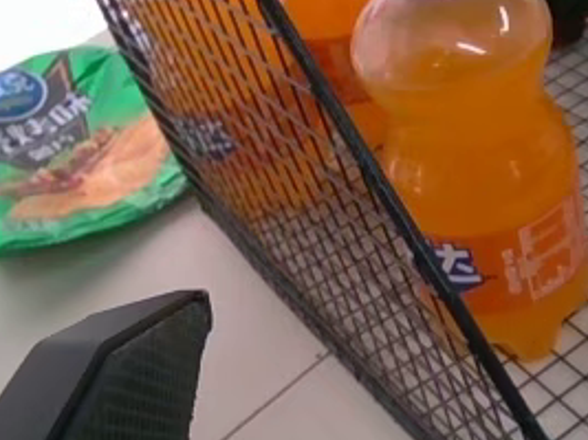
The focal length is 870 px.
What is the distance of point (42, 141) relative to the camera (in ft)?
1.694

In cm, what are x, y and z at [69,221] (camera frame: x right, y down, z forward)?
(-10.9, 0.1, 44.5)

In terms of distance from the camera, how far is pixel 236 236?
394mm

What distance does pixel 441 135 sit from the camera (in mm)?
243

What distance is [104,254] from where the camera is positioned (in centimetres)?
44.0

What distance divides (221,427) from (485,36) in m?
0.177

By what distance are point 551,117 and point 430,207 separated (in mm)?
46

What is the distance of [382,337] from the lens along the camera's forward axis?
289 millimetres

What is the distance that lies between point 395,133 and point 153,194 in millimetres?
217

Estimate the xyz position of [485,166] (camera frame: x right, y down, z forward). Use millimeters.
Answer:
(56, -16, 248)

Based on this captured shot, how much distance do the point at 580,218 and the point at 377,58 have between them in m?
0.091

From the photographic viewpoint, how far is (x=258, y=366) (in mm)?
344

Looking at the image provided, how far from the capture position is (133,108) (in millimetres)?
512

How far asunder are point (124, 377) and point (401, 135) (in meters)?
0.181

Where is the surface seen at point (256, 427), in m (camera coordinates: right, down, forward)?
(-0.013, 0.077, 0.321)

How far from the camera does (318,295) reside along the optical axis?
32.5 centimetres

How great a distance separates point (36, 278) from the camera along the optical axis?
0.441m

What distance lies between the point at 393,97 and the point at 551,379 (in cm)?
12.1
